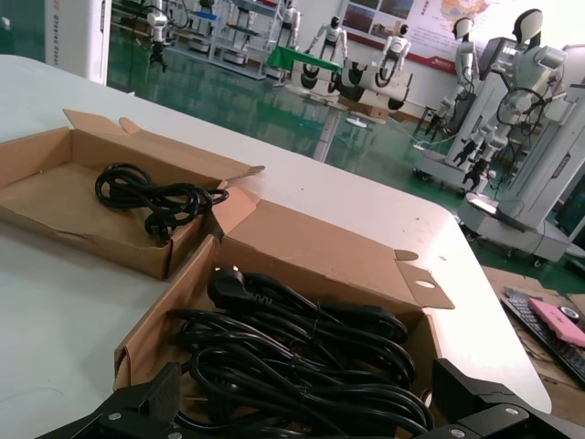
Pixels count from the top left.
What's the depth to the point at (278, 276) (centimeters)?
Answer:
39.6 cm or so.
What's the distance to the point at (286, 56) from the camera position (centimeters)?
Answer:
About 387.2 cm from the camera.
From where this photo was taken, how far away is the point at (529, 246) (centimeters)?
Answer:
Looks like 206.8 cm.
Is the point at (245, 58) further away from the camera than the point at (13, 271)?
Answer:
yes
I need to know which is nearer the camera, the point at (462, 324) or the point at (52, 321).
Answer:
The point at (52, 321) is nearer the lens.
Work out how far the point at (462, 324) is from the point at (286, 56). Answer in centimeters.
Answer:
Straight line: 392.7 cm.
